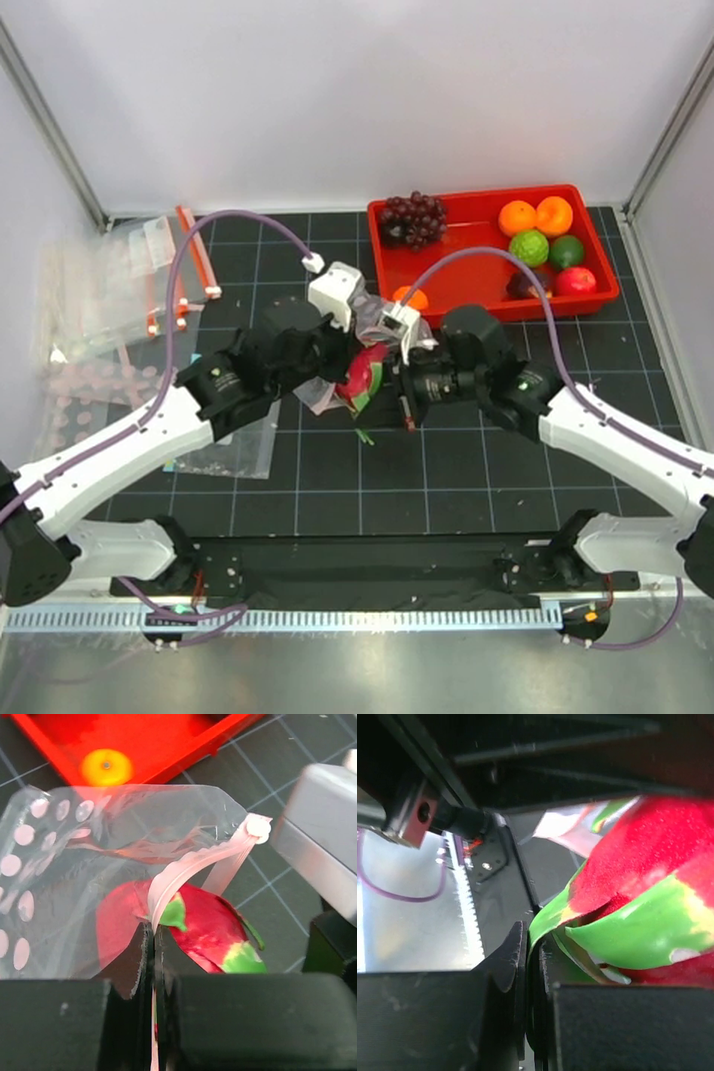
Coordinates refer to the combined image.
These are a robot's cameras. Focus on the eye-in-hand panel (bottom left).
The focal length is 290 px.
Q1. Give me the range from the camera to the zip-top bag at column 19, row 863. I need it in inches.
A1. 14.2in

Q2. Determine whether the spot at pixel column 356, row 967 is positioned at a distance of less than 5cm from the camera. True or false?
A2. false

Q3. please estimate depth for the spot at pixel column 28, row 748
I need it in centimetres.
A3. 40.7cm

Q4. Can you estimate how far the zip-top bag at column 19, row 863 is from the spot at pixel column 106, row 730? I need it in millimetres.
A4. 240mm

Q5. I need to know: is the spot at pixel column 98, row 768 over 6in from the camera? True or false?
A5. true

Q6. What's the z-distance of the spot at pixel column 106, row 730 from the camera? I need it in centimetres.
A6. 43.3cm

